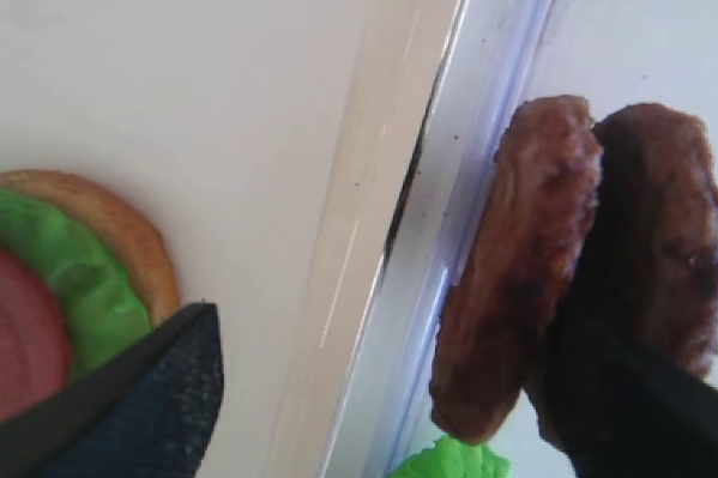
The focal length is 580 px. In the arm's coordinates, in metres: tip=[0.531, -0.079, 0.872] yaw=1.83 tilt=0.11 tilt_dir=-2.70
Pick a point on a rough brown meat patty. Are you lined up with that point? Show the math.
Rough brown meat patty: pixel (536, 222)
Spot straight below the gripper: (388, 230)
Offset right in the picture ≈ 0.029 m
Offset up in the picture ≈ 0.027 m
Picture right, in the arm's axes = (cos(yaw), sin(yaw)) = (cos(1.83), sin(1.83)) = (-0.256, 0.967)
Picture up, in the arm's axes = (-sin(yaw), cos(yaw)) = (-0.967, -0.256)
Move = offset right * picture right + offset up * picture up = 0.029 * (-0.256, 0.967) + 0.027 * (-0.967, -0.256) = (-0.034, 0.021) m
Target = tip + move = (0.531, -0.079) + (-0.034, 0.021) = (0.497, -0.058) m
Distance to move = sqrt((-0.034)^2 + 0.021^2) = 0.040 m
Lined up (within 0.02 m)? 0.040 >= 0.02, so no
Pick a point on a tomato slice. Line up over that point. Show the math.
Tomato slice: pixel (36, 350)
Spot straight below the gripper: (388, 230)
Offset right in the picture ≈ -0.106 m
Offset up in the picture ≈ -0.030 m
Picture right, in the arm's axes = (cos(yaw), sin(yaw)) = (cos(1.83), sin(1.83)) = (-0.256, 0.967)
Picture up, in the arm's axes = (-sin(yaw), cos(yaw)) = (-0.967, -0.256)
Move = offset right * picture right + offset up * picture up = -0.106 * (-0.256, 0.967) + (-0.030) * (-0.967, -0.256) = (0.056, -0.095) m
Target = tip + move = (0.531, -0.079) + (0.056, -0.095) = (0.587, -0.174) m
Distance to move = sqrt(0.056^2 + (-0.095)^2) = 0.110 m
Lined up to begin with (within 0.02 m)? 0.110 >= 0.02, so no
